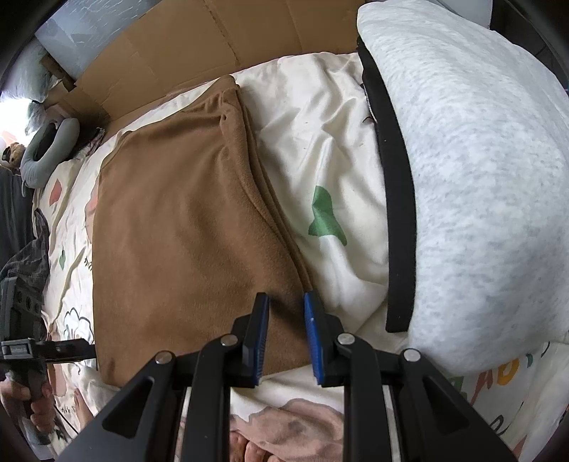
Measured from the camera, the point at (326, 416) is 11.6 centimetres away.
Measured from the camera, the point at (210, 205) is 17.4 centimetres away.
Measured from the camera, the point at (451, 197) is 7.3 centimetres away.
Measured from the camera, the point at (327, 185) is 16.0 centimetres away.
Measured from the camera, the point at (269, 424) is 11.9 centimetres away.
